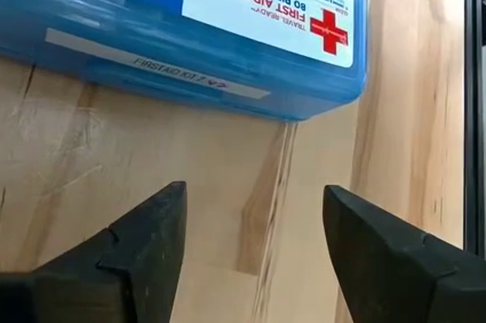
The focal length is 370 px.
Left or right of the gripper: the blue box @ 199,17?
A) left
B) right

A

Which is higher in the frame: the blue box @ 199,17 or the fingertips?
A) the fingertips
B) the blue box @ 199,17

B

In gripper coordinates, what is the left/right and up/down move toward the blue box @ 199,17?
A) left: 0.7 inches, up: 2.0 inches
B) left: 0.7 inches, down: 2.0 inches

A

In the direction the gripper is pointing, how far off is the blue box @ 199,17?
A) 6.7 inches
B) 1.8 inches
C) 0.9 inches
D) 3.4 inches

C

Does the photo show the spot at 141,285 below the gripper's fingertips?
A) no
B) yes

B

